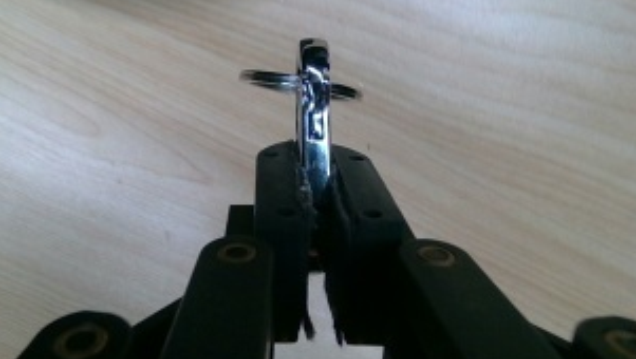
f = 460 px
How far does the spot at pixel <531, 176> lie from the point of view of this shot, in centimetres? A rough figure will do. 21 centimetres.
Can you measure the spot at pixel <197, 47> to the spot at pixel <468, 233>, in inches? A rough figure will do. 6 inches.
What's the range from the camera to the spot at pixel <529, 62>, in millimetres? 200 millimetres.
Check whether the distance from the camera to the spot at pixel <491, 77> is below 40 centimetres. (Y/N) Y.
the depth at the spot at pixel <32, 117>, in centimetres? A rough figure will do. 18 centimetres.
